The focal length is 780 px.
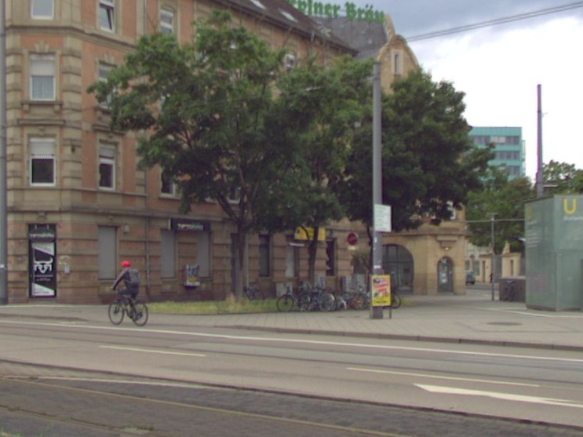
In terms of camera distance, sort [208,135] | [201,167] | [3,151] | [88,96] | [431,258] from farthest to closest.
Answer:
[431,258] → [88,96] → [3,151] → [201,167] → [208,135]

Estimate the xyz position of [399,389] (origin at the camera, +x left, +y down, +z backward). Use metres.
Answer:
(-1.35, 2.09, -9.91)

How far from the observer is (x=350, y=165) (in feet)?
128

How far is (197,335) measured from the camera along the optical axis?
1950cm

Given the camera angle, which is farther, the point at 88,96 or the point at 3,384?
the point at 88,96

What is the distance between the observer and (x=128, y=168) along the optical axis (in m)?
35.7

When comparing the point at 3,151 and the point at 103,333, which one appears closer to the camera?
the point at 103,333

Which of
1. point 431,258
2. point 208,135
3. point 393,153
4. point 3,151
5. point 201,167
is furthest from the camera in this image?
point 431,258

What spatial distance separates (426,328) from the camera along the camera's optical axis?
66.1ft

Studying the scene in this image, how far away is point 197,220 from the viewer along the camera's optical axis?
39181mm

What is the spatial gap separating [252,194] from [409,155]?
779 cm

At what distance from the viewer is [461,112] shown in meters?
39.2

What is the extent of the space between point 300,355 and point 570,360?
4.66m

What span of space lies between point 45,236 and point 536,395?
87.2ft

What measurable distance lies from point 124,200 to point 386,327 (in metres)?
18.4

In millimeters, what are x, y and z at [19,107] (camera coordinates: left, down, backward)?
(11579, -4626, -32603)

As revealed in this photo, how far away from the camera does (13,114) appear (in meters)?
32.6

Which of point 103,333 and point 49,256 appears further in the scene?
point 49,256

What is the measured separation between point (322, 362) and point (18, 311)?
1975 cm

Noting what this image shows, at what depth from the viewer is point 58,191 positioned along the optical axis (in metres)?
32.7

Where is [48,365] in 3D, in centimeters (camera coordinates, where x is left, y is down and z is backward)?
(383, 223, -1194)

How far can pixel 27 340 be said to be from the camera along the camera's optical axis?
56.2 feet

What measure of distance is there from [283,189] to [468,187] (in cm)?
1478
